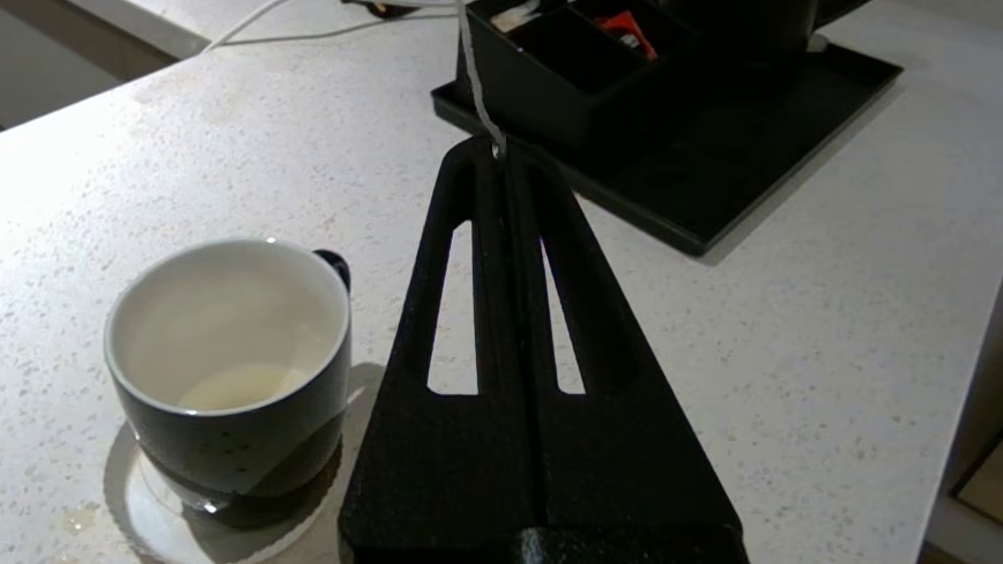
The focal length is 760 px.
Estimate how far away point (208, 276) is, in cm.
31.4
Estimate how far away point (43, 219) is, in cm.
46.8
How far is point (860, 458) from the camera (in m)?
0.358
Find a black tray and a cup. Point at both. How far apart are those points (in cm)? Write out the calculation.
Black tray: pixel (737, 140), depth ≈ 56.7 cm
Cup: pixel (229, 321), depth ≈ 32.3 cm
Offset in the image plane ≈ 33.1 cm
Depth offset = 56.7 - 32.3 = 24.4 cm
Total distance = sqrt(offset in the image plane^2 + depth offset^2) = sqrt(33.1^2 + 24.4^2) = 41.1 cm
